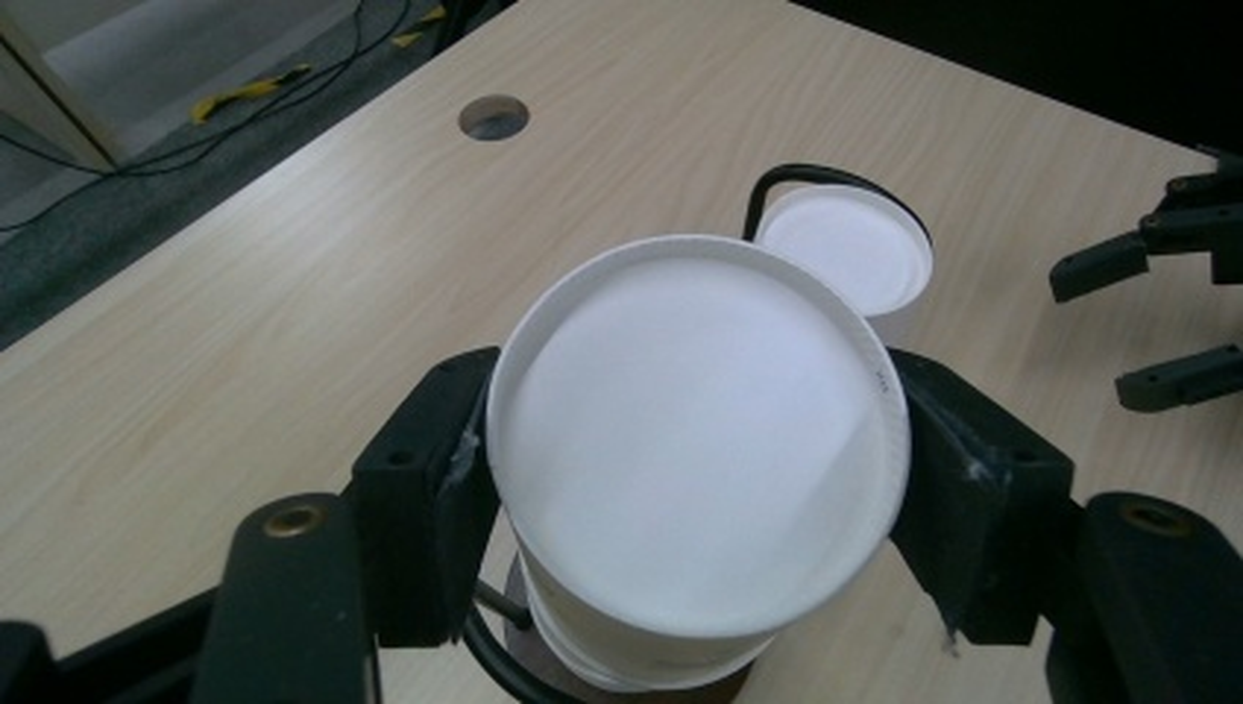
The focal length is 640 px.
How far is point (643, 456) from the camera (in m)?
0.083
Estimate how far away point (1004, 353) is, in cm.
34.0
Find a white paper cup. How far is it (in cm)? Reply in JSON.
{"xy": [702, 432], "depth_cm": 8.4}
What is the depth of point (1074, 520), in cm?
6.8
